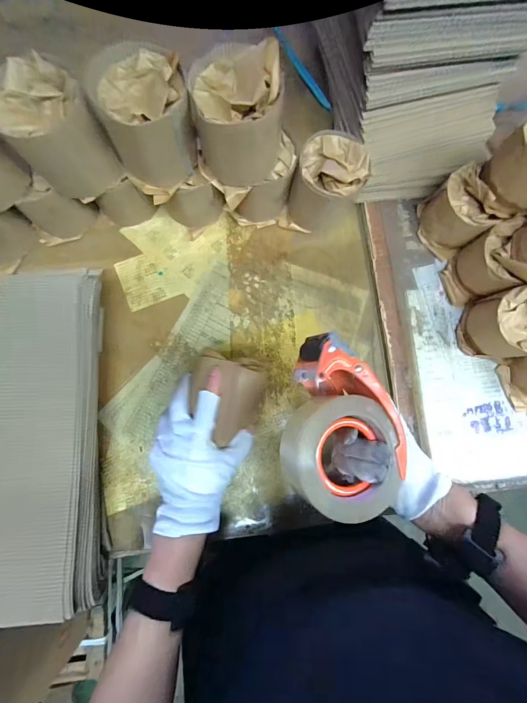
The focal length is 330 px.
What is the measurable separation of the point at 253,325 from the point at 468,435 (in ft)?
1.214

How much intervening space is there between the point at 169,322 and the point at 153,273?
0.259 feet

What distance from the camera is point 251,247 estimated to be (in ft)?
1.689

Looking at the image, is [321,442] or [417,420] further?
[417,420]

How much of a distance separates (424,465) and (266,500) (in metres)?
0.223

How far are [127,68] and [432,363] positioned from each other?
542 millimetres

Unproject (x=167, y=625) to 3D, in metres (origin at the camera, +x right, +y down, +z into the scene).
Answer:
(-0.088, 0.249, 0.299)

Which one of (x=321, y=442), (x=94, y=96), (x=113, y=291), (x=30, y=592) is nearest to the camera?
(x=321, y=442)

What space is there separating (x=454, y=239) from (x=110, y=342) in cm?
54.2

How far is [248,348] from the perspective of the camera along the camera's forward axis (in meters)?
0.490

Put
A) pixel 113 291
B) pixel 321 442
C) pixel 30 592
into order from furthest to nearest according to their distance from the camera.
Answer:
pixel 113 291, pixel 30 592, pixel 321 442

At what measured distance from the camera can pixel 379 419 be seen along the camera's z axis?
0.318 metres

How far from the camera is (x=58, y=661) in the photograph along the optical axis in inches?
25.19

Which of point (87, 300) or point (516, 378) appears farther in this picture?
point (516, 378)

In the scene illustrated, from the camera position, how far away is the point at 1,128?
0.335m

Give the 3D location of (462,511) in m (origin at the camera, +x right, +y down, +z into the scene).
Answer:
(0.194, 0.156, 0.321)

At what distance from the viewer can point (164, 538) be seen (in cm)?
33.1

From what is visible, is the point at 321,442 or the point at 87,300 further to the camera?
the point at 87,300

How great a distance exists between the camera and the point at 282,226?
52.2 cm

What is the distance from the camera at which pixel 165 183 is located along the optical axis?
16.38 inches

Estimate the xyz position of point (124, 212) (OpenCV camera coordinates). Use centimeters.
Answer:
(-20.5, -20.5, 48.7)

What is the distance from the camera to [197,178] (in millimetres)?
433

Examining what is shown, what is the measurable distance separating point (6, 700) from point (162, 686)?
1.359 ft
